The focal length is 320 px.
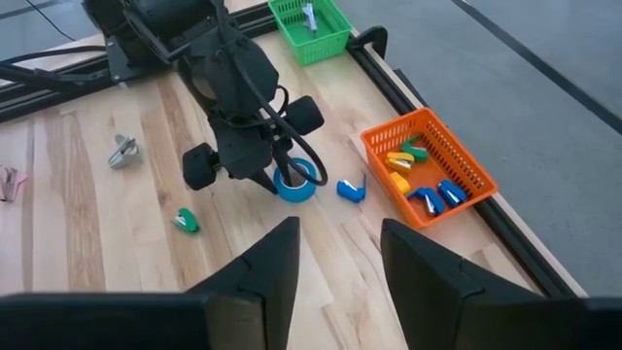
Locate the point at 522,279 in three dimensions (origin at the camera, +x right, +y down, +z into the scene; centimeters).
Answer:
(25.8, 12.6, 38.3)

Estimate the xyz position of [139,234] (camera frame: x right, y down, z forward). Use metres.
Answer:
(-0.242, 0.082, 0.441)

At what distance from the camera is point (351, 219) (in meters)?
0.435

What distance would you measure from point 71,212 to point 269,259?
524 mm

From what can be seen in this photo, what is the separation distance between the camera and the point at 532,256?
0.384m

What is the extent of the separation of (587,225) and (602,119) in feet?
2.034

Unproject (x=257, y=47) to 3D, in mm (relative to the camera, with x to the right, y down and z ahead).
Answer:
(-49, -116, 282)

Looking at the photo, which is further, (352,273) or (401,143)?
(401,143)

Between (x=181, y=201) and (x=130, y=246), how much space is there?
0.290ft

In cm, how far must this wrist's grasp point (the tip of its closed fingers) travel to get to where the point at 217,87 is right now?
21.0

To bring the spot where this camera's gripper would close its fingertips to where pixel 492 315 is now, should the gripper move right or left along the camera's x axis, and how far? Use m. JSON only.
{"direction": "right", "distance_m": 0.019}

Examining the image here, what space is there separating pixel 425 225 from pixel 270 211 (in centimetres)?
20.7

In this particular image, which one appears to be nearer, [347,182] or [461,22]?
[347,182]

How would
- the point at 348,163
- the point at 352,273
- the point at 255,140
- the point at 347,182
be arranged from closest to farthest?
1. the point at 255,140
2. the point at 352,273
3. the point at 347,182
4. the point at 348,163

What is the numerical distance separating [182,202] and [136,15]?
258 mm

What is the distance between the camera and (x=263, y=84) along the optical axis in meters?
0.289

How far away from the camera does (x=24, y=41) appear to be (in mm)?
2098

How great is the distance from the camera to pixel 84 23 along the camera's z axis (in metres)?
2.184

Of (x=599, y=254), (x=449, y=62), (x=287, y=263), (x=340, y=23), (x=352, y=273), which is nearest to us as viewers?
(x=287, y=263)

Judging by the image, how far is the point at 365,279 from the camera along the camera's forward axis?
394mm

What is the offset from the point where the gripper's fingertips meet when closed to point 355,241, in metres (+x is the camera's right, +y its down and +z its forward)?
(0.048, 0.068, 0.311)

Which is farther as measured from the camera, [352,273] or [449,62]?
[449,62]

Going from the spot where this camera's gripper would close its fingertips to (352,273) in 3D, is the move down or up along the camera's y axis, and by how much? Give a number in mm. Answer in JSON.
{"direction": "down", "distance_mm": 104}

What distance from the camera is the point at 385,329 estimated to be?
364 mm

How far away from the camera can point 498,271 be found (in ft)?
1.276

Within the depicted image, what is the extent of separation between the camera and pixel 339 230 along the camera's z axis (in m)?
0.428

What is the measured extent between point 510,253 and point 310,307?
0.263 meters
